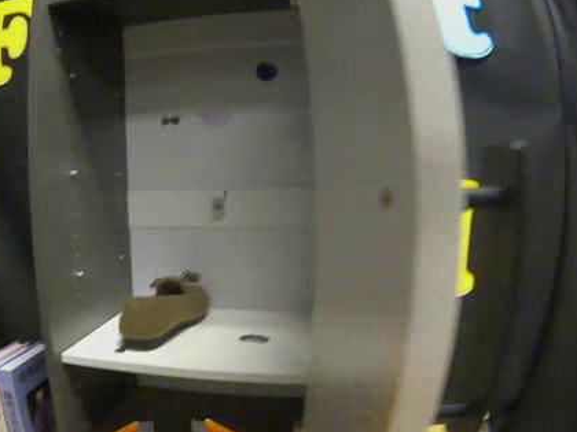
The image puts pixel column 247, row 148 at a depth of 753 millimeters.
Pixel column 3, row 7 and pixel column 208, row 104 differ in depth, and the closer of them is pixel column 208, row 104.
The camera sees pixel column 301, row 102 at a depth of 739 millimeters.
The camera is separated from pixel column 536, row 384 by 965 millimeters.
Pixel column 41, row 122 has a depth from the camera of 499 millimeters.
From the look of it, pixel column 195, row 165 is 759 millimeters from the camera.
